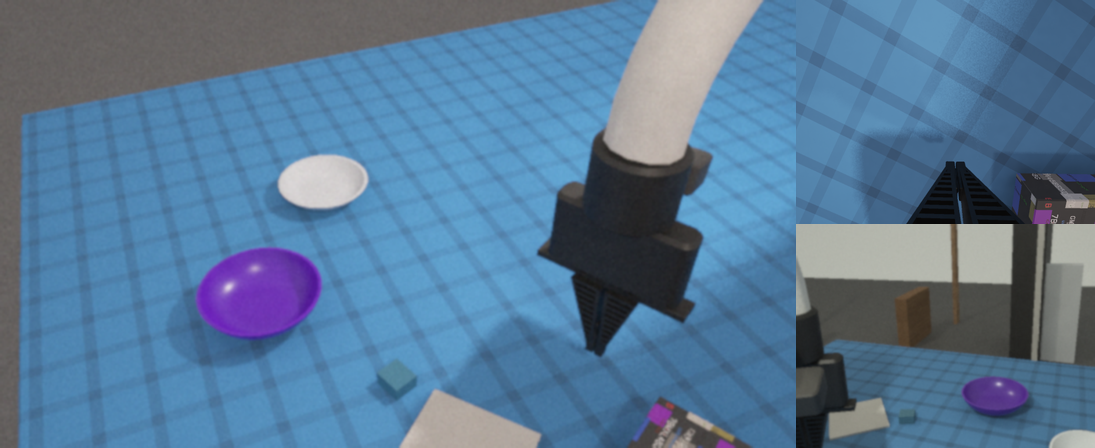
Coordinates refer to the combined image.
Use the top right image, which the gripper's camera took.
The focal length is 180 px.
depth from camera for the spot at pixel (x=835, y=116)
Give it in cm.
Close to 14.4 cm.
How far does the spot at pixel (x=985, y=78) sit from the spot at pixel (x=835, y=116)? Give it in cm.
Roughly 12.4 cm.
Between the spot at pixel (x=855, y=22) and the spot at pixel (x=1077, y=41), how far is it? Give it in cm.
My estimate is 16.5 cm.
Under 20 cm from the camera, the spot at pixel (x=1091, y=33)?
Yes.
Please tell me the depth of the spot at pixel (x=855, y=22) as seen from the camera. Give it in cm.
It's 13.0 cm away.
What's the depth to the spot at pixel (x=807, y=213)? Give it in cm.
Around 16.2 cm.
